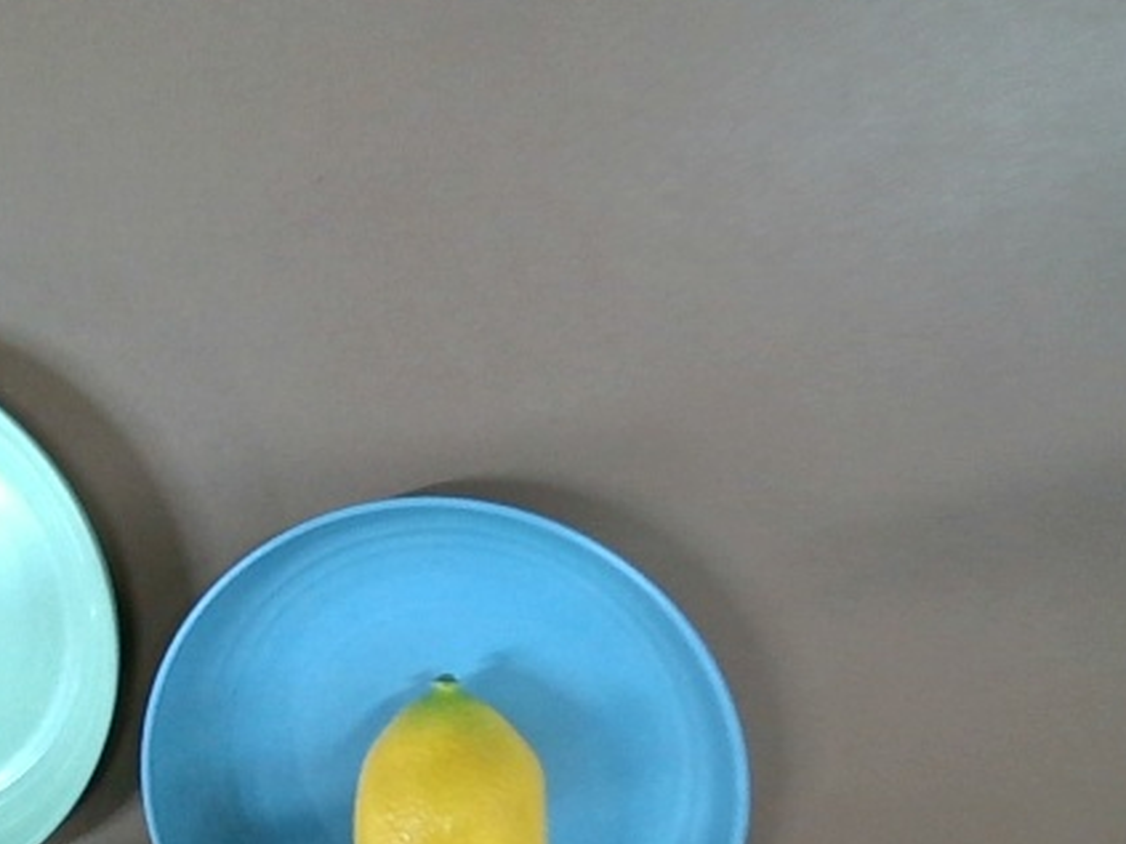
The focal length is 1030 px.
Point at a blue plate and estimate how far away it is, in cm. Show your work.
Position in the image: (384, 595)
Endpoints: (145, 780), (746, 780)
Size in pixels = 746 − 145 = 601 px
Real size ≈ 19.3 cm
Distance from the camera = focal length × real size ÷ size in pixels = 1030 × 19.3 ÷ 601 = 33.1 cm
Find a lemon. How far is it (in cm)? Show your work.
Position in the image: (448, 813)
Endpoints: (355, 825), (544, 825)
Size in pixels = 544 − 355 = 189 px
Real size ≈ 5.6 cm
Distance from the camera = focal length × real size ÷ size in pixels = 1030 × 5.6 ÷ 189 = 30.5 cm
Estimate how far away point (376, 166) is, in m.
0.32
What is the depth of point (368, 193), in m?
0.32
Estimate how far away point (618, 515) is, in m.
0.34
